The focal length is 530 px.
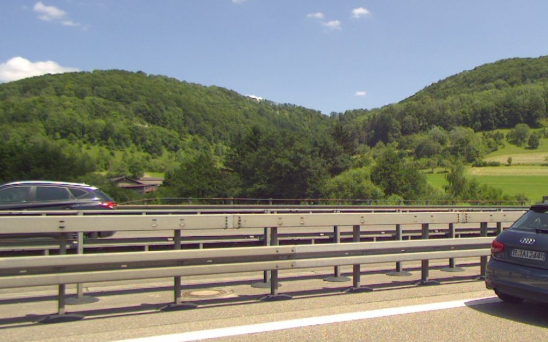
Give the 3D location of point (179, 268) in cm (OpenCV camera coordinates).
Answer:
(-111, 114, 656)

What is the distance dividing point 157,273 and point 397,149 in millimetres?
68999

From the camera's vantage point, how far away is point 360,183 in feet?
226

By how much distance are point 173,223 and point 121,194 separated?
800cm

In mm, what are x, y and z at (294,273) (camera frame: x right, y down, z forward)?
(386, 1773, 9568)

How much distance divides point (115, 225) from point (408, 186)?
67.0 m

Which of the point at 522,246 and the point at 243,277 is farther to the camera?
the point at 243,277

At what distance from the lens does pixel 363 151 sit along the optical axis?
259 feet

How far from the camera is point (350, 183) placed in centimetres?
6998

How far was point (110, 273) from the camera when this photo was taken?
6.26 m

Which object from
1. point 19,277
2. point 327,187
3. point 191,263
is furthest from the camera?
point 327,187

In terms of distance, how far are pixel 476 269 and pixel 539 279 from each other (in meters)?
0.83

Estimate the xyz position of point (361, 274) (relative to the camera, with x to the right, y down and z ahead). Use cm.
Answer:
(154, 174, 911)

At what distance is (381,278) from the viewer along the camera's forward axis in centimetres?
877

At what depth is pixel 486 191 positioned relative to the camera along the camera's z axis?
6643cm

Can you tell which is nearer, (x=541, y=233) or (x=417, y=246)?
(x=541, y=233)

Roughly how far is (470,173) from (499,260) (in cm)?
6603

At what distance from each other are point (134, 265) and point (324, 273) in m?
4.04

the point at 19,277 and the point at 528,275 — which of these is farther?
the point at 19,277

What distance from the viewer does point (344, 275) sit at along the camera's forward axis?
360 inches

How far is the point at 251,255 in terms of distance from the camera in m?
6.99

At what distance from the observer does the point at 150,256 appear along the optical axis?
649 centimetres

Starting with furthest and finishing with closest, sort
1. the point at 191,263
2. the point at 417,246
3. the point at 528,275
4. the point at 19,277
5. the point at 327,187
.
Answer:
1. the point at 327,187
2. the point at 417,246
3. the point at 191,263
4. the point at 19,277
5. the point at 528,275
